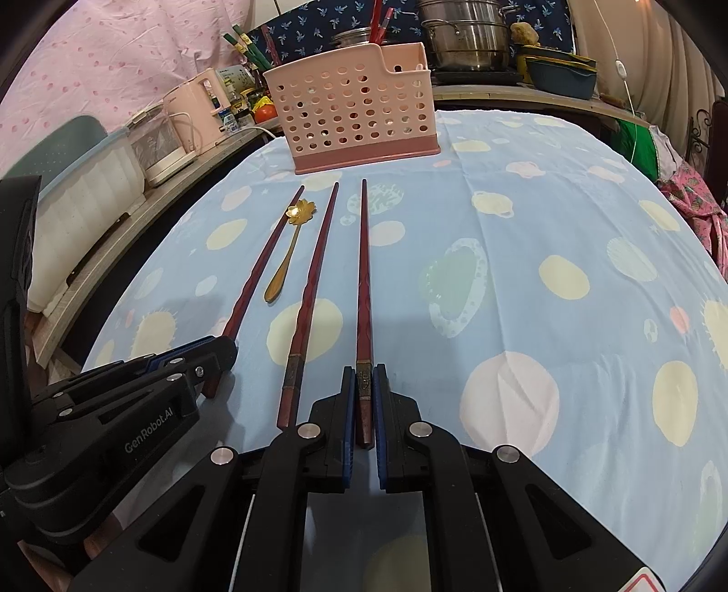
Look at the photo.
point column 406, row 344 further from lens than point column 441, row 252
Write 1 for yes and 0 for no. 0
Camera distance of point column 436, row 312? About 14.3 centimeters.
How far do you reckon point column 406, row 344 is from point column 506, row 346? About 4.9 centimeters.
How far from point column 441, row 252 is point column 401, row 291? About 4.0 centimeters.
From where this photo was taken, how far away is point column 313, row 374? About 13.6 centimeters.
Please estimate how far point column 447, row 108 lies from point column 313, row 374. About 69.8 centimeters.
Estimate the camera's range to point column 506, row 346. About 12.0 centimeters.
